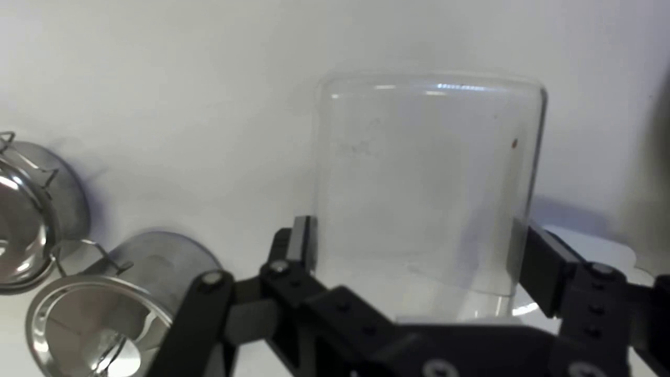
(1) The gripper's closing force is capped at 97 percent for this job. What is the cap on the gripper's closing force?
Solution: 97 percent
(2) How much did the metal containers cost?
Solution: The photo can't show what they cost, so I can't tell.
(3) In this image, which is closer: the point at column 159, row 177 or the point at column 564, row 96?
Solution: the point at column 564, row 96
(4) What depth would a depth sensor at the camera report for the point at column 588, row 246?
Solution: approx. 9.2 in
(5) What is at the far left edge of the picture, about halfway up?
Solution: It is a shiny metal container with a wire clasp.
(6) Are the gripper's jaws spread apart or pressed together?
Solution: The jaws are spread apart, one on each side of the clear object.
